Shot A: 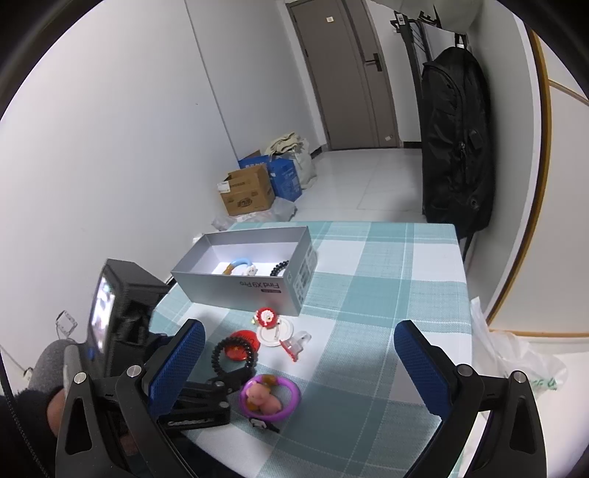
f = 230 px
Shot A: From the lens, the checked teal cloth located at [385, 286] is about 25.4 cm away.
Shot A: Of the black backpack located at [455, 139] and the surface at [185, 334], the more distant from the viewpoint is the black backpack located at [455, 139].
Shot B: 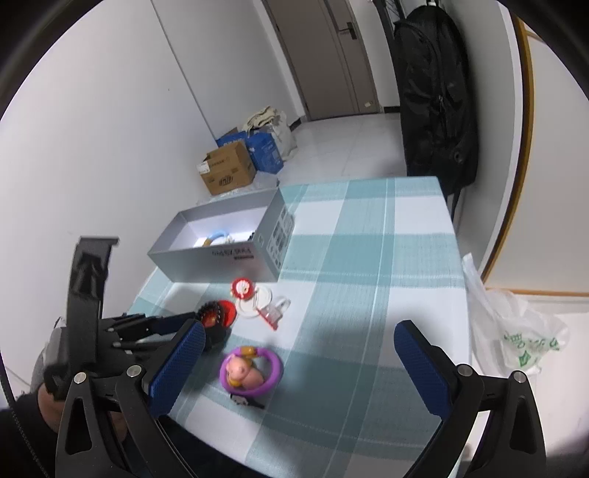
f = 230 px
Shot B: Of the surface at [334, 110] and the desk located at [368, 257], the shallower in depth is the desk located at [368, 257].
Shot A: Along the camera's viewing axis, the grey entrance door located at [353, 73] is 176.0 cm out.
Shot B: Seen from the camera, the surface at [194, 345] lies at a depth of 9.0 cm.
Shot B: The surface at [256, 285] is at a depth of 24.9 cm.
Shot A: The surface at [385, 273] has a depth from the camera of 27.1 cm.
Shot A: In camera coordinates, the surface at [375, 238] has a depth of 33.4 cm.
